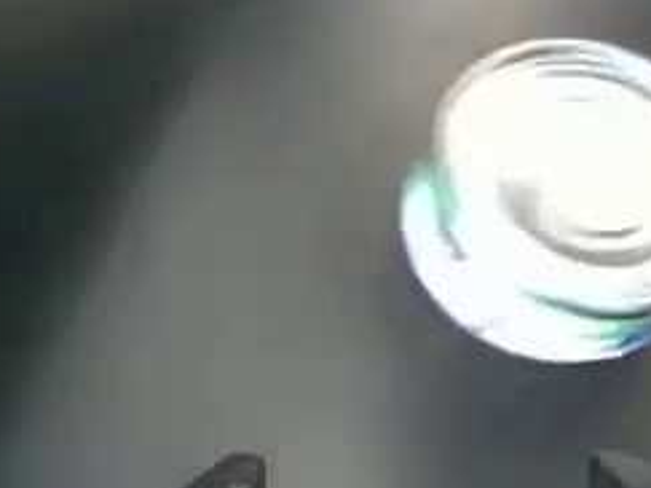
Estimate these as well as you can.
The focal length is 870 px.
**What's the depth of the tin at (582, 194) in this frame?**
I'd estimate 0.209 m.

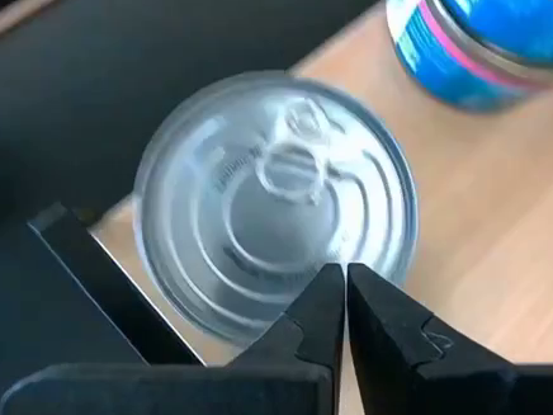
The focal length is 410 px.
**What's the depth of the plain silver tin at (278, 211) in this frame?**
I'd estimate 0.129 m.

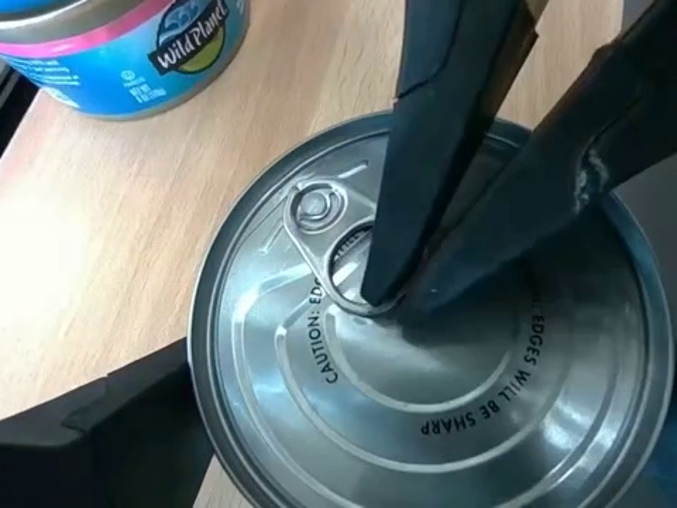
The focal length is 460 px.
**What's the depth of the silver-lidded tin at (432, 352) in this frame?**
I'd estimate 0.075 m.

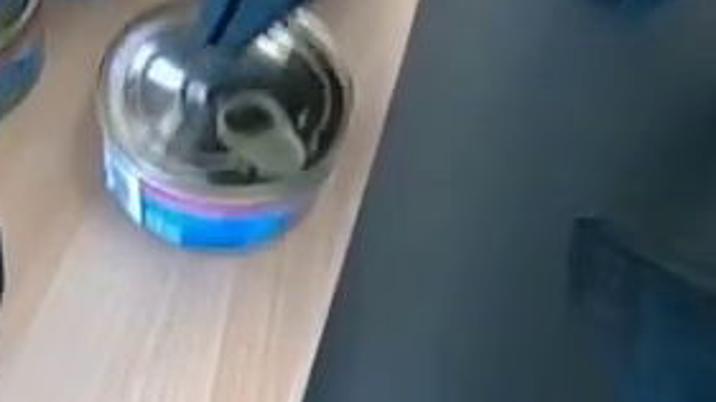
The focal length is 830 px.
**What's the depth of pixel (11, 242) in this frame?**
I'd estimate 0.265 m.

